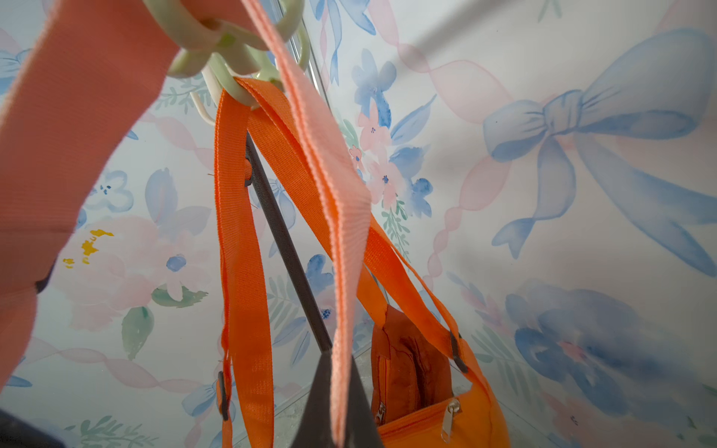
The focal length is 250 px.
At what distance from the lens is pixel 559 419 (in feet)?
1.01

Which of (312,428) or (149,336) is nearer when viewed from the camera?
(312,428)

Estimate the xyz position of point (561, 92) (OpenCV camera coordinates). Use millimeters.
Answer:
(180, -101, 206)

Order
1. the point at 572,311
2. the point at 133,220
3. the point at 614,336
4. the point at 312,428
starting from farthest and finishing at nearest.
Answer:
the point at 133,220 > the point at 572,311 > the point at 614,336 > the point at 312,428

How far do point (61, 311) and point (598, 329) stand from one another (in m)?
0.71

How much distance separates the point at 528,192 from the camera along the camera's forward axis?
252 mm

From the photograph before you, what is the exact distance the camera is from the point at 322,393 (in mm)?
71

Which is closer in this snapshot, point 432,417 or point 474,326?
point 432,417

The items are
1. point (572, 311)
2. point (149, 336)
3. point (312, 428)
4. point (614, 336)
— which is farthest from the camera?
point (149, 336)

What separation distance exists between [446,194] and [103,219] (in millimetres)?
535

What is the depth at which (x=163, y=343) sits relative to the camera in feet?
1.52

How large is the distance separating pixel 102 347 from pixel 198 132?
0.38 meters

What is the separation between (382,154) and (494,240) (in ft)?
0.72

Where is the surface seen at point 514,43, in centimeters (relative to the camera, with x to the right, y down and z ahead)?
(15.3, -14.9, 22.2)

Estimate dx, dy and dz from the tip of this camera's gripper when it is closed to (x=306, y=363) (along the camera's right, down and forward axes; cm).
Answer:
(-8.5, 25.2, 49.2)

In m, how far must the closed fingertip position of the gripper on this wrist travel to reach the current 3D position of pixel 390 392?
0.23

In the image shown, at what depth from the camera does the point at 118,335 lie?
0.43 metres

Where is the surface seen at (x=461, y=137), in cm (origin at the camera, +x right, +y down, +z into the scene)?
(14.1, -9.6, 29.7)

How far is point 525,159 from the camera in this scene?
24.6 cm

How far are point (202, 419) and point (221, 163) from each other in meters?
0.57

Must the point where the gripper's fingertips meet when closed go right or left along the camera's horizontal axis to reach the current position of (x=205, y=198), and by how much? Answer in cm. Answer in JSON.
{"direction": "left", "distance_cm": 25.7}

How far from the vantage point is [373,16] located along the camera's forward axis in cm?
34.5

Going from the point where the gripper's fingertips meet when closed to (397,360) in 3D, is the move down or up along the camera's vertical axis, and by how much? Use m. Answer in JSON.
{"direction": "down", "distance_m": 0.093}

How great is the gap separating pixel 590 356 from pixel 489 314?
0.352 ft

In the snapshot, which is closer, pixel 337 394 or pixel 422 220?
pixel 337 394

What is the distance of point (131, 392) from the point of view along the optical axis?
1.474 feet

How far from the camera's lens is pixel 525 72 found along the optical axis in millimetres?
222
